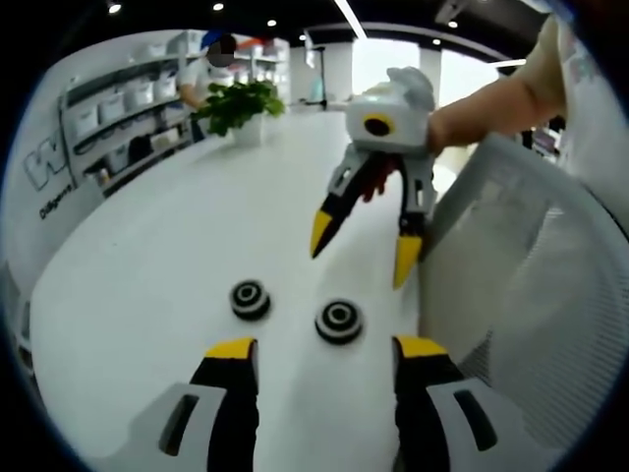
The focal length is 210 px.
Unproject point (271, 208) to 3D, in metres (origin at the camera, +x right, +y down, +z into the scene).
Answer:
(-0.087, -0.059, 0.354)

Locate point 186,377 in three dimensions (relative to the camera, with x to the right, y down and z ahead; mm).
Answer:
(-133, 131, 141)

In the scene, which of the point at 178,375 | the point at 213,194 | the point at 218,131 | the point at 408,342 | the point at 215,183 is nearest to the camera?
the point at 408,342

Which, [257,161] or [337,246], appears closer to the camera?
[337,246]

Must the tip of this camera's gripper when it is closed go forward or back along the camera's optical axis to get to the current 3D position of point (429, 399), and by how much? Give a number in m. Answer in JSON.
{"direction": "back", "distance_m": 0.067}

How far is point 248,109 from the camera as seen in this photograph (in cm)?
61.8

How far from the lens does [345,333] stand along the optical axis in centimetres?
16.8

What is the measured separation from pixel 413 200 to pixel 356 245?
11.8 cm

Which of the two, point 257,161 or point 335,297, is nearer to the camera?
point 335,297

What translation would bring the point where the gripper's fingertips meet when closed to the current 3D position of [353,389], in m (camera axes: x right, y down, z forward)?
(0.023, 0.065, 0.027)

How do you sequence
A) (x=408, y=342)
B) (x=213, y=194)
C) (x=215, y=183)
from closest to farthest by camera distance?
(x=408, y=342)
(x=213, y=194)
(x=215, y=183)

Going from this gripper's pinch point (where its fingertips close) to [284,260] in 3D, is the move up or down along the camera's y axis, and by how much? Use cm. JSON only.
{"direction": "up", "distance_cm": 3.7}

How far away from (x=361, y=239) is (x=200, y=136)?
4.987 feet

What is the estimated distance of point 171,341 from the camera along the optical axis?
0.168 meters

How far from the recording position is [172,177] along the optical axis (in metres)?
0.570

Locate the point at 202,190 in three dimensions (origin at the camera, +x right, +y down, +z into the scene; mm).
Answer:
(-295, -130, 449)

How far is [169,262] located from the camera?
262 millimetres

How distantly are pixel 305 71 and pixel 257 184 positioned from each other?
5.021 m

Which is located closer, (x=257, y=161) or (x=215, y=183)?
(x=215, y=183)

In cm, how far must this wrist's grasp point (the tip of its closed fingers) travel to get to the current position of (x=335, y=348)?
7.0

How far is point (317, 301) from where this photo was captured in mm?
214

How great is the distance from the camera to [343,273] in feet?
0.790

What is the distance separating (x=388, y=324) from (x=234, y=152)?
75.8 cm

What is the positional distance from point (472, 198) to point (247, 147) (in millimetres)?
776

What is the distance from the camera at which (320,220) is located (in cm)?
21.4

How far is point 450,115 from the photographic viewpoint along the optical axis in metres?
0.190

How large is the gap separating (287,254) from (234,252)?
0.254 ft
